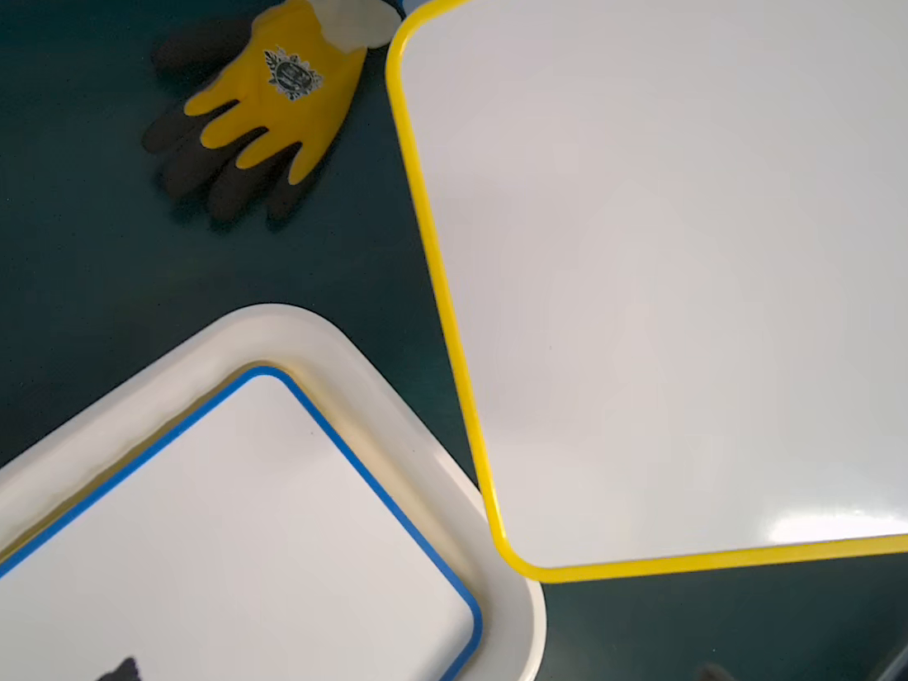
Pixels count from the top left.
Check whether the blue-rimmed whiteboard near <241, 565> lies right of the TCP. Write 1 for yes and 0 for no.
0
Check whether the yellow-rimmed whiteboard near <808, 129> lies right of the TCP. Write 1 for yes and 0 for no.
1
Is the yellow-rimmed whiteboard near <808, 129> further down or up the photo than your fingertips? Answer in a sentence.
The yellow-rimmed whiteboard near <808, 129> is further up in the photo.
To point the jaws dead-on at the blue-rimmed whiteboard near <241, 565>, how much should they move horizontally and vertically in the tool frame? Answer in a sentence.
It's 10.1 cm left and 16.7 cm down in the gripper's frame.
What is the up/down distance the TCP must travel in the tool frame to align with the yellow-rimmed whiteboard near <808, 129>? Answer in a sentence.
In the eye-in-hand camera, the up/down gap between the gripper's aim and the yellow-rimmed whiteboard near <808, 129> is 6.8 cm up.
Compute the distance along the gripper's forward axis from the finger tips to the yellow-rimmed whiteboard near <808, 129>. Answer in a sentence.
The forward distance from the fingertips along the gripper's axis to the yellow-rimmed whiteboard near <808, 129> is 11.0 cm.
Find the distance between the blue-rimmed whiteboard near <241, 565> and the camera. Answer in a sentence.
The photo places the blue-rimmed whiteboard near <241, 565> at a depth of 32.7 cm.
